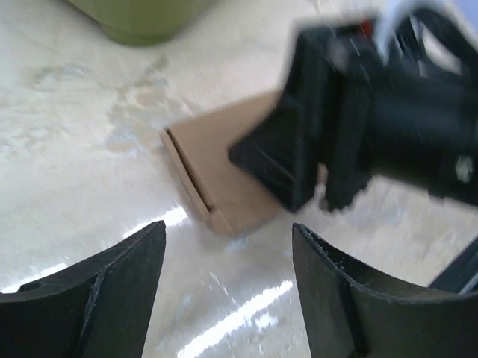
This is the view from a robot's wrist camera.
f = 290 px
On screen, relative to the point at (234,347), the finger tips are higher.
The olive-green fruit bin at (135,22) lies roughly 20.5 cm from the fingertips.
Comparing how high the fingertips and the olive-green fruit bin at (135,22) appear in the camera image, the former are lower.
